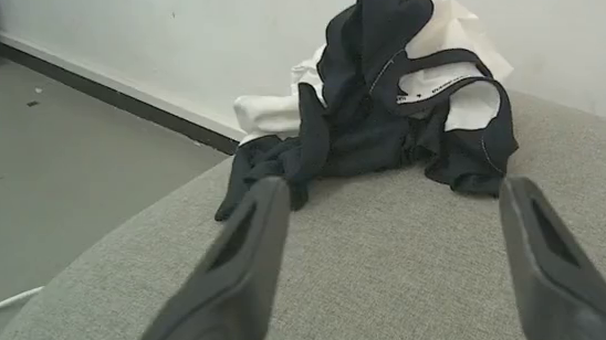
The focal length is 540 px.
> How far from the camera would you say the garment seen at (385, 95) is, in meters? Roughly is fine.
0.39 m
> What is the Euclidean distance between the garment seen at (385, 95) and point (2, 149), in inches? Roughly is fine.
41 in
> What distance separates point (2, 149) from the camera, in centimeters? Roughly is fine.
122 cm
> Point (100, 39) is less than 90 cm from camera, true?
No
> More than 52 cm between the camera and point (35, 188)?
Yes
